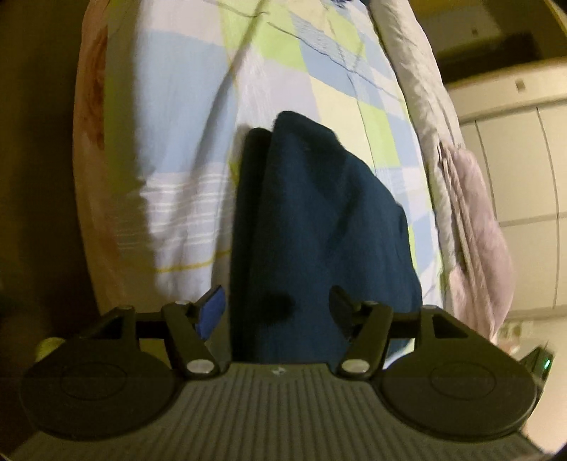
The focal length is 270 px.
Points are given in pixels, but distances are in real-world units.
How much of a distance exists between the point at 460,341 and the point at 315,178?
18.5cm

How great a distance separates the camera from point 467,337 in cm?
6.5

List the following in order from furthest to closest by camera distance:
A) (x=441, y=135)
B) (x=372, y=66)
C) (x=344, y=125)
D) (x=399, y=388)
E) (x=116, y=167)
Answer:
(x=441, y=135)
(x=372, y=66)
(x=344, y=125)
(x=116, y=167)
(x=399, y=388)

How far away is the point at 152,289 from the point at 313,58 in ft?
1.300

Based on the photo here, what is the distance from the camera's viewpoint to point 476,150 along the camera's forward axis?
1652mm

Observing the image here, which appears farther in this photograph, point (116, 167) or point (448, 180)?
point (448, 180)

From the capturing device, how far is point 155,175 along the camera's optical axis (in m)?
0.178

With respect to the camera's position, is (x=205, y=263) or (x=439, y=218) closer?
(x=205, y=263)

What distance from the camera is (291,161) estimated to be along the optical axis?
216 mm

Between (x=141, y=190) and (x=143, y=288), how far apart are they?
0.071 m

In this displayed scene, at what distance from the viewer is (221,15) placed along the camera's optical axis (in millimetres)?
229

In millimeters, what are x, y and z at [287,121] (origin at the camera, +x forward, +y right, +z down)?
(227, 5, -98)

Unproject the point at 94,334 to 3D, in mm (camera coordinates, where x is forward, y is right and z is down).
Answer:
(69, -64, 36)

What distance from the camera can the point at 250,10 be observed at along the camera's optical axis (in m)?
0.262

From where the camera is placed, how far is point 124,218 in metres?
0.169

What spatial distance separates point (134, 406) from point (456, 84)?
2452mm

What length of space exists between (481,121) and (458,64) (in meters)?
1.505

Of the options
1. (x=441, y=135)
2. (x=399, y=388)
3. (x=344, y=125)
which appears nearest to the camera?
(x=399, y=388)

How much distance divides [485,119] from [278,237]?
89.85 inches

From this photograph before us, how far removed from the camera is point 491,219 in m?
0.724

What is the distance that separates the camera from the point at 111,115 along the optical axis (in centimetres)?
16.4

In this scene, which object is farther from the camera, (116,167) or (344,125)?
(344,125)

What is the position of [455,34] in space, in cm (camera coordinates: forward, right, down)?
(201.4, 209.5, -235.4)
